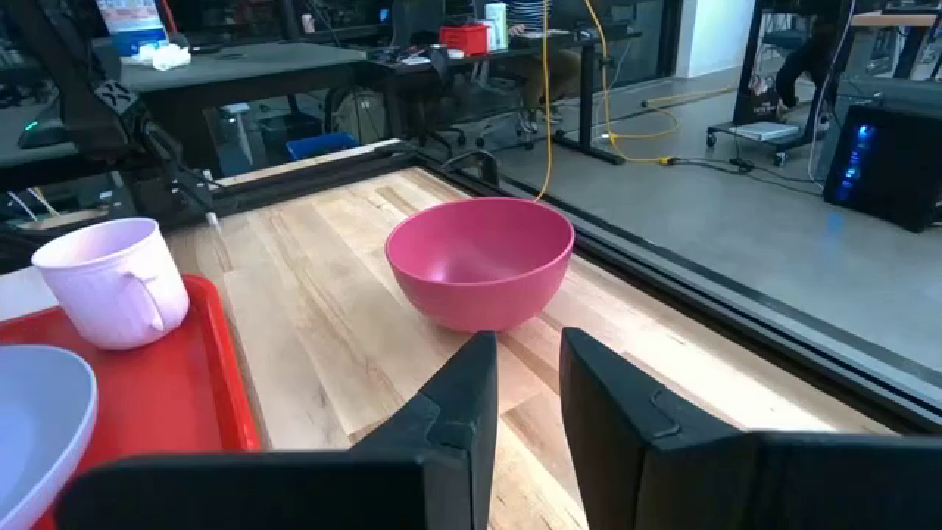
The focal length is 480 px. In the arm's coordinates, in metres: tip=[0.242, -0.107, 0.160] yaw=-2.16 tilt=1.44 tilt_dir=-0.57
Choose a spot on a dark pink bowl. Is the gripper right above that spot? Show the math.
Dark pink bowl: pixel (479, 251)
Where the gripper would land: below the image
Offset right in the image ≈ -0.027 m
Offset up in the image ≈ 0.310 m
Image right, in the arm's axes = (cos(yaw), sin(yaw)) = (cos(-2.16), sin(-2.16)) = (-0.556, -0.831)
Image up, in the arm's axes = (-sin(yaw), cos(yaw)) = (0.831, -0.556)
Move = offset right * image right + offset up * image up = -0.027 * (-0.556, -0.831) + 0.310 * (0.831, -0.556) = (0.273, -0.150) m
Goal = tip + move = (0.242, -0.107) + (0.273, -0.150) = (0.515, -0.257) m
Length of the move = sqrt(0.273^2 + (-0.150)^2) = 0.311 m
Lined up (within 0.02 m)? 0.311 >= 0.02, so no
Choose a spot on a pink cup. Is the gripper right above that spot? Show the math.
Pink cup: pixel (106, 265)
Where the gripper would land: below the image
Offset right in the image ≈ -0.303 m
Offset up in the image ≈ 0.225 m
Image right, in the arm's axes = (cos(yaw), sin(yaw)) = (cos(-2.16), sin(-2.16)) = (-0.556, -0.831)
Image up, in the arm's axes = (-sin(yaw), cos(yaw)) = (0.831, -0.556)
Move = offset right * image right + offset up * image up = -0.303 * (-0.556, -0.831) + 0.225 * (0.831, -0.556) = (0.355, 0.127) m
Goal = tip + move = (0.242, -0.107) + (0.355, 0.127) = (0.597, 0.020) m
Length of the move = sqrt(0.355^2 + 0.127^2) = 0.377 m
Lined up (within 0.02 m)? 0.377 >= 0.02, so no
